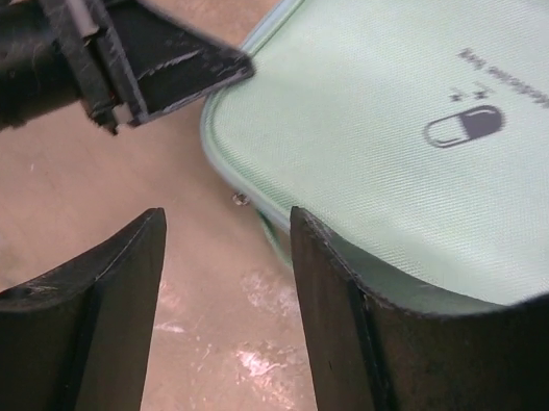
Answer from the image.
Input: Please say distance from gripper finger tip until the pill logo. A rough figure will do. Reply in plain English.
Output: Straight-line range from the fingertips to the pill logo: 139 millimeters.
